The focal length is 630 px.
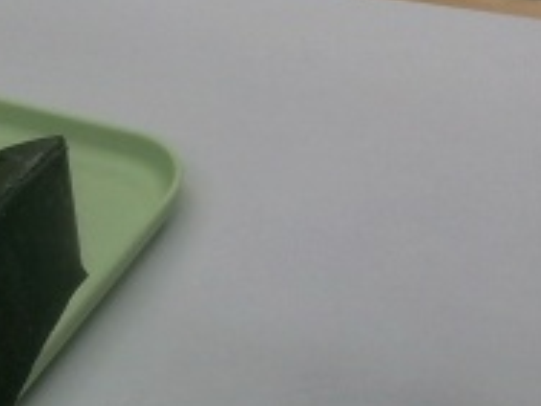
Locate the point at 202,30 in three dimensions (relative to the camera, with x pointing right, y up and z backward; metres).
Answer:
(-0.040, 0.102, -0.370)

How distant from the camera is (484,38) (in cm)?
36.3

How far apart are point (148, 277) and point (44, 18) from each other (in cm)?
23.7

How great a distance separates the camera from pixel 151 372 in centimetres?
18.1

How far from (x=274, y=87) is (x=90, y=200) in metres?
0.119

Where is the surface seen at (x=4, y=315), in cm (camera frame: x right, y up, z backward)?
(-3.4, -1.5, -8.3)

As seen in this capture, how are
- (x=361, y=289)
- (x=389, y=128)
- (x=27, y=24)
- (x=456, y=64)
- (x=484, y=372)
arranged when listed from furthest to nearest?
1. (x=27, y=24)
2. (x=456, y=64)
3. (x=389, y=128)
4. (x=361, y=289)
5. (x=484, y=372)

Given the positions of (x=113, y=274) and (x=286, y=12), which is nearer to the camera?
(x=113, y=274)

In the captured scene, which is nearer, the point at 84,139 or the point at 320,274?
the point at 320,274

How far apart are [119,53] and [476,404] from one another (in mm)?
262

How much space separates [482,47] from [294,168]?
0.537ft

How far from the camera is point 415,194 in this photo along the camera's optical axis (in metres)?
0.245

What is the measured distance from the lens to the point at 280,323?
0.637ft

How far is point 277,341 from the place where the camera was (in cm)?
18.9

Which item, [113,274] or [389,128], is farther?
[389,128]

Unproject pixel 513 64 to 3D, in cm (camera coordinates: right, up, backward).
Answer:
(13.3, 7.6, -33.5)

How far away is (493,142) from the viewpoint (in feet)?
0.896

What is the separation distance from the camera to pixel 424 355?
0.602 feet

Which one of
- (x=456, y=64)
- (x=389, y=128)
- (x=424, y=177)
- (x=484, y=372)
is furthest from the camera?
(x=456, y=64)

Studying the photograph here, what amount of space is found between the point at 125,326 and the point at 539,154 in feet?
0.609

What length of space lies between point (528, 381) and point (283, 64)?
214mm

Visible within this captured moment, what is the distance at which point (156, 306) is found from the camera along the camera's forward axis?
0.201 meters

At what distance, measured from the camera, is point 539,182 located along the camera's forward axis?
0.819ft
